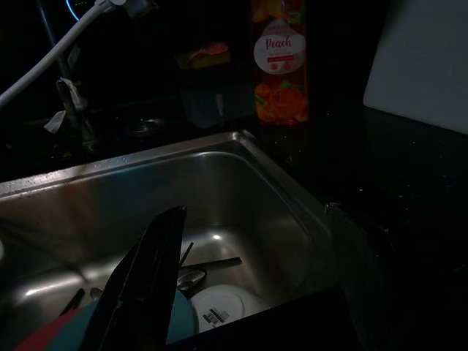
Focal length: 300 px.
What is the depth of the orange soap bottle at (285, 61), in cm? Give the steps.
Actual span ≈ 7.8 cm
Edge pixels: (254, 63), (306, 61)
Apparent span = √((306 - 254)² + (63 - 61)²) = 52 px
Depth = focal length · actual span / apparent span = 300 · 7.8 / 52 = 45.0 cm
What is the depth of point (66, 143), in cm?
57.5
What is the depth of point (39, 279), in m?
0.54
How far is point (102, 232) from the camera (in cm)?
54.6
